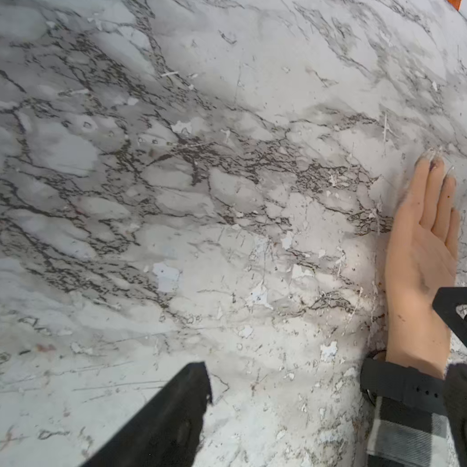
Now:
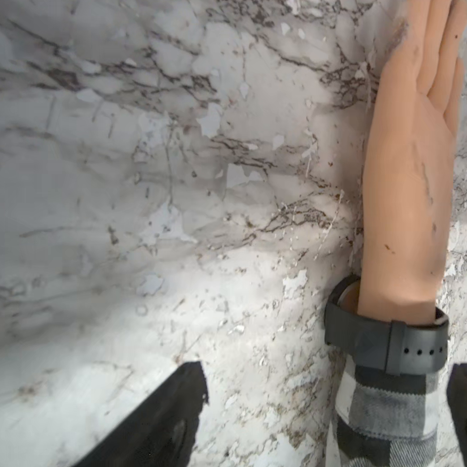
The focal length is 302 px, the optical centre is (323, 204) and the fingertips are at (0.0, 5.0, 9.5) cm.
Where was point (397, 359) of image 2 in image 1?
[411, 395]
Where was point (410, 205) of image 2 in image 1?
[409, 288]
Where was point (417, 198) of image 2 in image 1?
[415, 284]
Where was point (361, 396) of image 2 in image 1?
[383, 428]
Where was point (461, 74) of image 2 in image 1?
[457, 218]
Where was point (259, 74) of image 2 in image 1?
[313, 216]
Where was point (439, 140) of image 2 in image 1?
[439, 256]
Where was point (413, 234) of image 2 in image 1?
[416, 309]
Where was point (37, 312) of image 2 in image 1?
[194, 335]
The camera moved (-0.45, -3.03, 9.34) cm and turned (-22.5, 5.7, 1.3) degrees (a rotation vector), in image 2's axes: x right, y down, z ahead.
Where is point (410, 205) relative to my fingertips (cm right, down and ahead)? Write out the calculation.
In image 1: (409, 288)
Lens distortion: small
With the camera's turn undone = (409, 288) rotated by (22.5, -5.7, -1.3) degrees = (376, 165)
Parallax in y = 165 - 205 = -40 px
Pixels from centre = 165 - 204 = -39 px
Depth = (focal length * move down - pixels from centre * move ahead) / parallax = (302 * (-3.03) - (-39) * 9.34) / (-40) = (-915.06 - (-364.26)) / (-40) = -550.8 / (-40) = 13.8 cm
Right of the camera = (x - centre x) * depth / focal length = (410 - 323) * 13.8 / 302 = 4.0 cm
Down from the camera = (y - centre y) * depth / focal length = (205 - 204) * 13.8 / 302 = 0.0 cm
From the fingertips = (right, down, depth) - fingertips = (4.0, 0.0, 13.8) - (0.0, 5.0, 9.5) = (4.0, -5.0, 4.3) cm
Between the fingers? no
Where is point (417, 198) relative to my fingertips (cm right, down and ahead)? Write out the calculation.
In image 1: (415, 284)
Lens distortion: small
With the camera's turn undone = (415, 284) rotated by (22.5, -5.7, -1.3) degrees = (381, 161)
Parallax in y = 161 - 198 = -37 px
Pixels from centre = 161 - 204 = -43 px
Depth = (focal length * move down - pixels from centre * move ahead) / parallax = (302 * (-3.03) - (-43) * 9.34) / (-37) = (-915.06 - (-401.62)) / (-37) = -513.44 / (-37) = 13.9 cm
Right of the camera = (x - centre x) * depth / focal length = (417 - 323) * 13.9 / 302 = 4.3 cm
Down from the camera = (y - centre y) * depth / focal length = (198 - 204) * 13.9 / 302 = -0.3 cm
From the fingertips = (right, down, depth) - fingertips = (4.3, -0.3, 13.9) - (0.0, 5.0, 9.5) = (4.3, -5.3, 4.4) cm
Between the fingers? no
